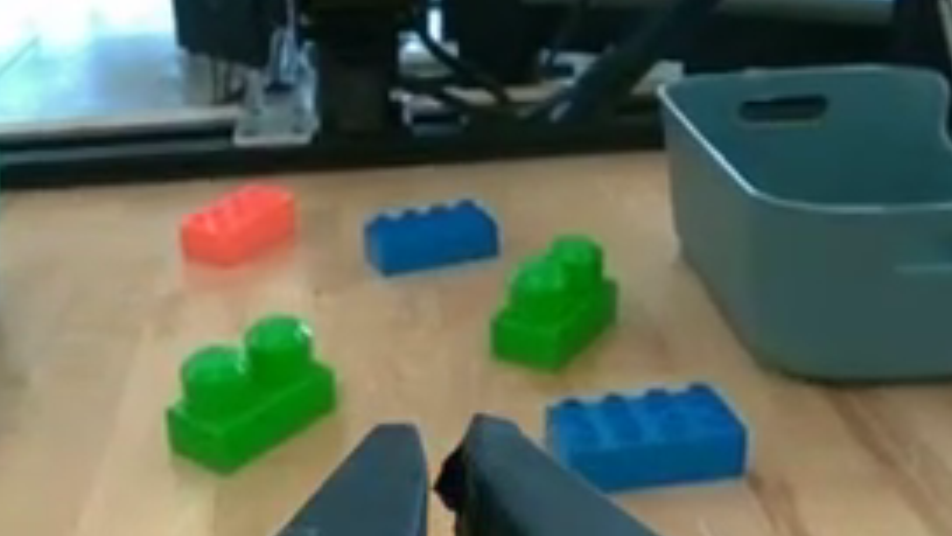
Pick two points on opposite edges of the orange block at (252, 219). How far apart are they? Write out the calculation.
Real size ≈ 6.5 cm
Endpoints: (188, 252), (291, 200)
Size in the image = sqrt((291 - 188)^2 + (252 - 200)^2) = 115 px
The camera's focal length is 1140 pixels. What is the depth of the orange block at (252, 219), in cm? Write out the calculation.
Depth = focal length * real size / size in the image = 1140 * 6.5 / 115 = 64.4 cm
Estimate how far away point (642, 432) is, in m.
0.39
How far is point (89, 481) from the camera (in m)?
0.42
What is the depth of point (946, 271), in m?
0.42
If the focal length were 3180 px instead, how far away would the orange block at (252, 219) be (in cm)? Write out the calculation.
Depth = focal length * real size / size in the image = 3180 * 6.5 / 115 = 179.7 cm
